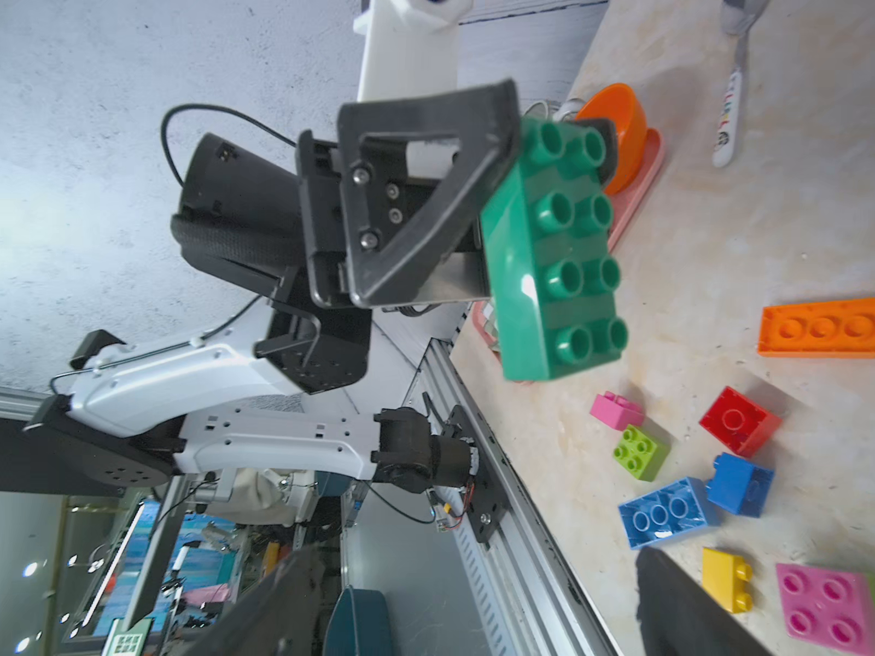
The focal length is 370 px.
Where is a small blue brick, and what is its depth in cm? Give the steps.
Pixel: (738, 488)
Endpoints: (713, 477), (767, 495)
Size in pixels = √((767 - 713)² + (495 - 477)²) = 57 px
True size ≈ 3.5 cm
Distance from the camera = focal length × true size / size in pixels = 370 × 3.5 / 57 = 22.7 cm
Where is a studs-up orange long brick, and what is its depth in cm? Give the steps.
Pixel: (836, 329)
Endpoints: (828, 302), (828, 357)
Size in pixels = 357 - 302 = 55 px
True size ≈ 3.4 cm
Distance from the camera = focal length × true size / size in pixels = 370 × 3.4 / 55 = 22.9 cm
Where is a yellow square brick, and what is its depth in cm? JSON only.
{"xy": [727, 572], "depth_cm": 23.3}
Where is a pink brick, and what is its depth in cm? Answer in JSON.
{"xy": [614, 411], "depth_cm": 31.9}
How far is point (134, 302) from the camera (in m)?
0.545
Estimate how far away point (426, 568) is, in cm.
55.8
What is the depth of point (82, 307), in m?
0.529
